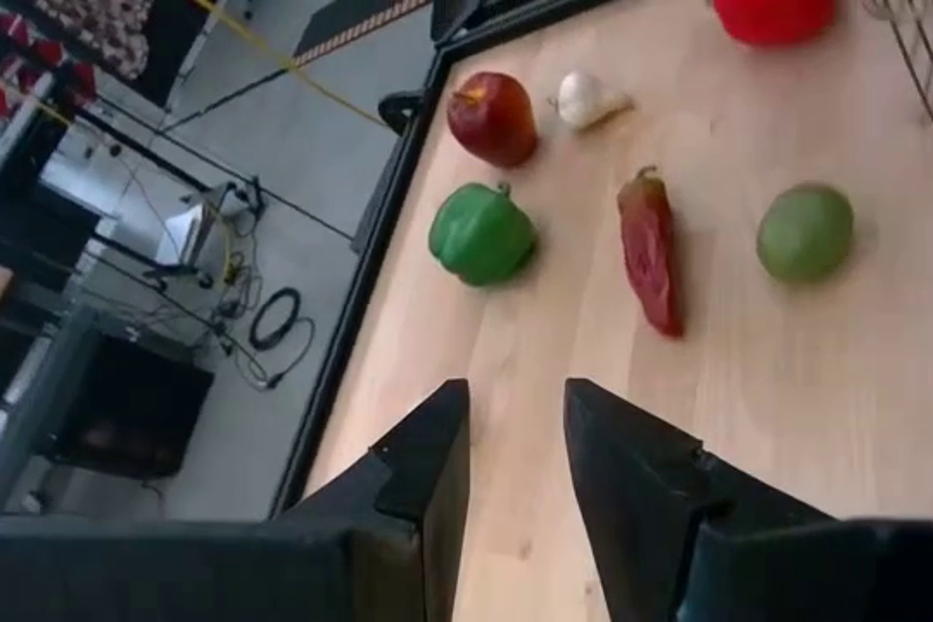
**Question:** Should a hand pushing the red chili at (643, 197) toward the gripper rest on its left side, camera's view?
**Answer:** no

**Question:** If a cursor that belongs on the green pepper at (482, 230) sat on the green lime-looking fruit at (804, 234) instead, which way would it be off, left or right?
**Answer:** right

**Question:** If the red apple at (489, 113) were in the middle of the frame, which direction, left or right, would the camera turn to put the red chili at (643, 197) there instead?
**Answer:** right

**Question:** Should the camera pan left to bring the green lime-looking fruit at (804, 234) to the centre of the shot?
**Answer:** no

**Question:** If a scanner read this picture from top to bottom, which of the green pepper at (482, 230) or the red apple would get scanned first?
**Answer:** the red apple

